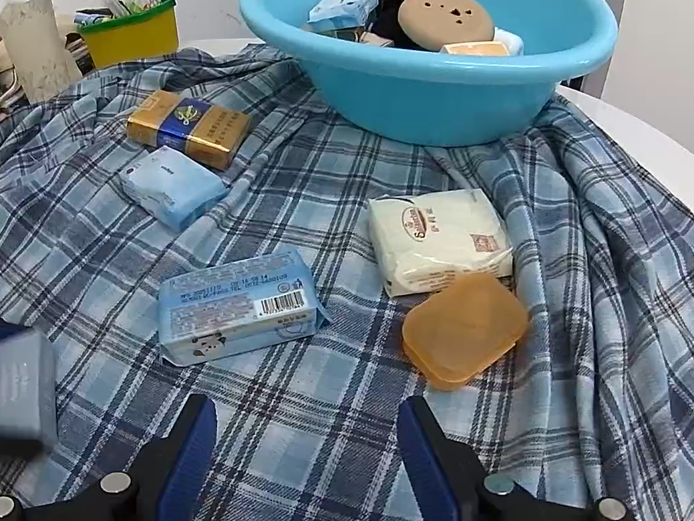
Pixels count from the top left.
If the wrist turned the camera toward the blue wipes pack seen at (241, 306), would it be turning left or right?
Left.

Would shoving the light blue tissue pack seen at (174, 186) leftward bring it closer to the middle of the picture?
No.

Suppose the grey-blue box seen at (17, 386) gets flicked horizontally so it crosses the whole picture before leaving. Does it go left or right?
Right.

